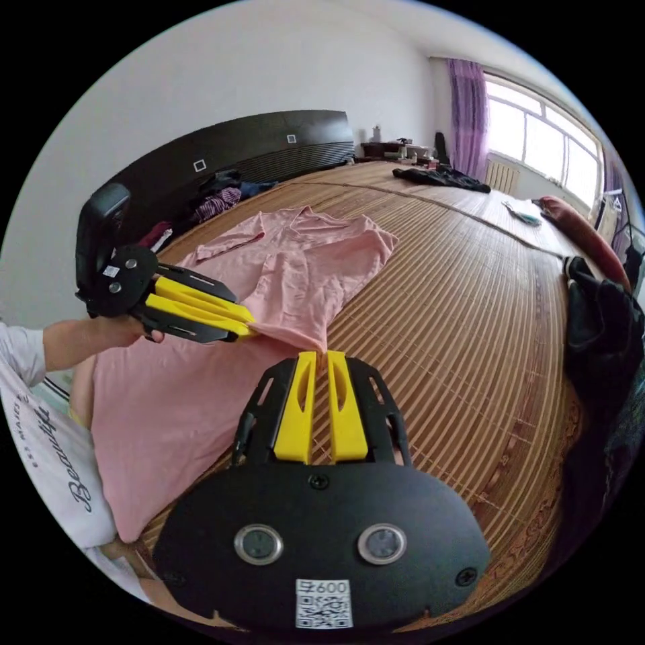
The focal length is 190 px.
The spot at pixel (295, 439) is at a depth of 2.5in.
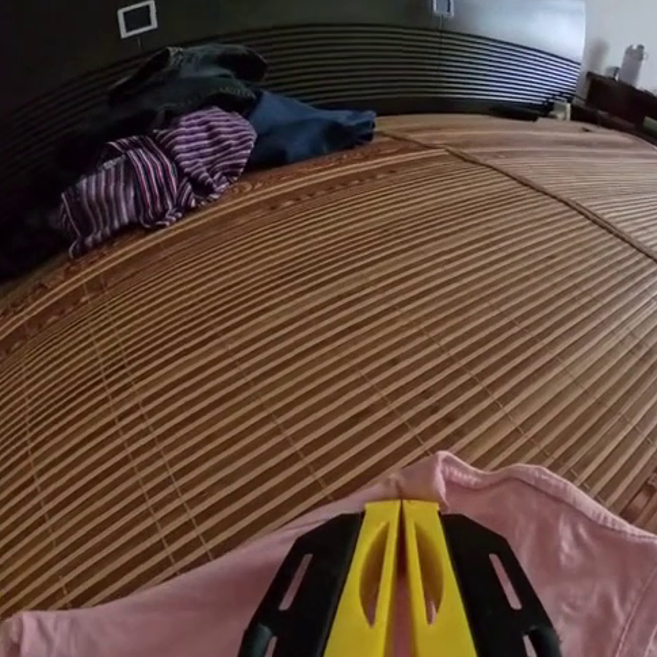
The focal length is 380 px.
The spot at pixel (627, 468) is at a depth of 7.5in.
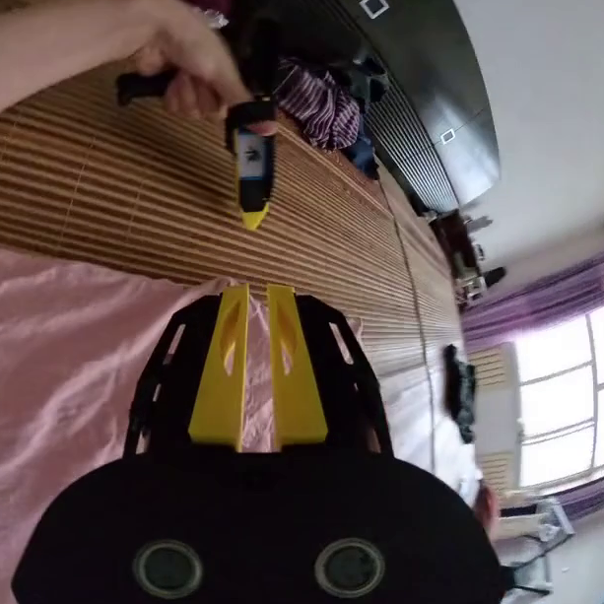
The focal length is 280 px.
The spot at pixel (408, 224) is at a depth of 45.0in.
